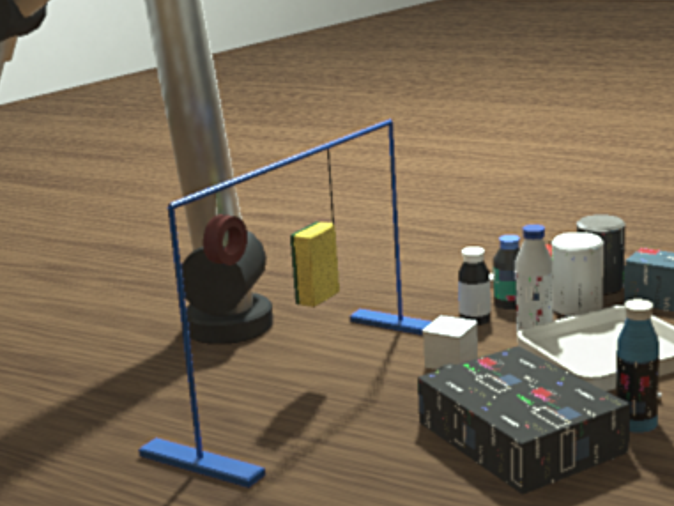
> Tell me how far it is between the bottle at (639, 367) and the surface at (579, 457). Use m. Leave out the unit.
0.13
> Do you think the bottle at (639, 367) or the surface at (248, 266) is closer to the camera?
bottle at (639, 367)
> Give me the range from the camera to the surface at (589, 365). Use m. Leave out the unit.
1.41
